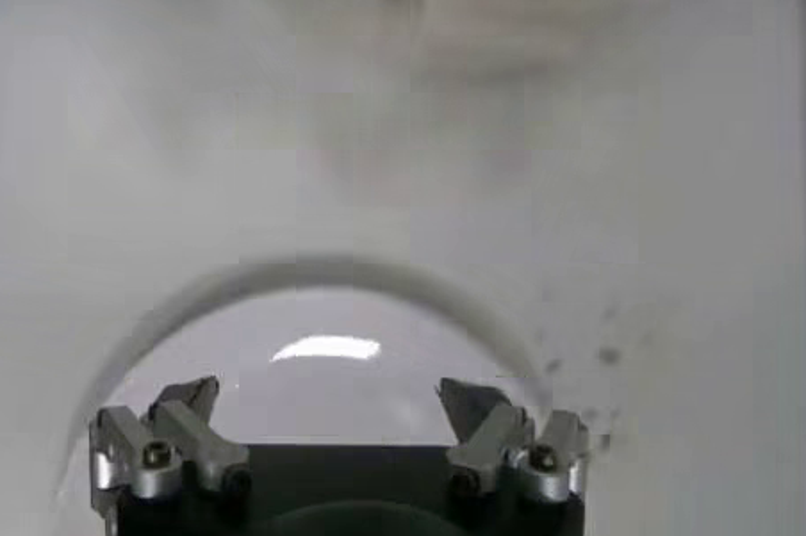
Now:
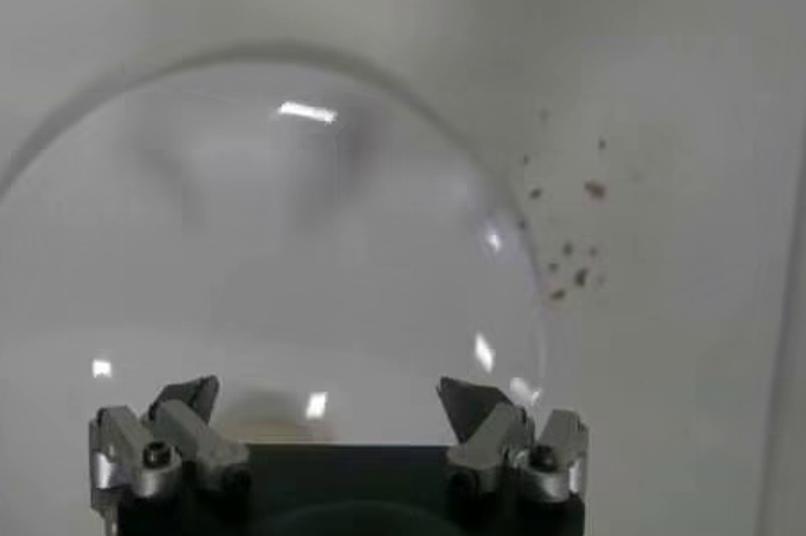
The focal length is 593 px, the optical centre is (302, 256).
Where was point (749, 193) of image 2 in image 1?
[763, 343]
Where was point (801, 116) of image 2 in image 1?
[802, 265]
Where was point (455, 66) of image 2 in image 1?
[465, 259]
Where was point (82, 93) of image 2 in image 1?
[145, 321]
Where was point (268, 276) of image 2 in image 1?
hidden
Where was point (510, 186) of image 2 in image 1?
[528, 361]
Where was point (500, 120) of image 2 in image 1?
[511, 302]
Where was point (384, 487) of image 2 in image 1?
on the gripper
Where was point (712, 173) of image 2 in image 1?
[722, 328]
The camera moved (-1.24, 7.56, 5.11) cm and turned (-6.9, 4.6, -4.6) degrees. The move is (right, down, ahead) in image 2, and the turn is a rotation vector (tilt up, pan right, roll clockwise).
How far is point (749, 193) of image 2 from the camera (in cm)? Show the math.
In image 1: (763, 343)
Lens distortion: small
Corrected for the turn = (763, 343) rotated by (6.9, -4.6, 4.6) degrees = (681, 300)
Disparity in y = 300 - 193 = 107 px
Pixels from centre = 300 - 256 = 44 px
Depth = (focal length × move down - pixels from centre × move ahead) / disparity = (593 × 7.56 - 44 × 5.11) / 107 = (4483.08 - 224.84) / 107 = 4258.24 / 107 = 39.8 cm
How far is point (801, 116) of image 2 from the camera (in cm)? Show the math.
In image 1: (802, 265)
Lens distortion: small
Corrected for the turn = (802, 265) rotated by (6.9, -4.6, 4.6) degrees = (727, 231)
Disparity in y = 231 - 116 = 115 px
Pixels from centre = 231 - 256 = -25 px
Depth = (focal length × move down - pixels from centre × move ahead) / disparity = (593 × 7.56 - (-25) × 5.11) / 115 = (4483.08 - (-127.75)) / 115 = 4610.83 / 115 = 40.1 cm
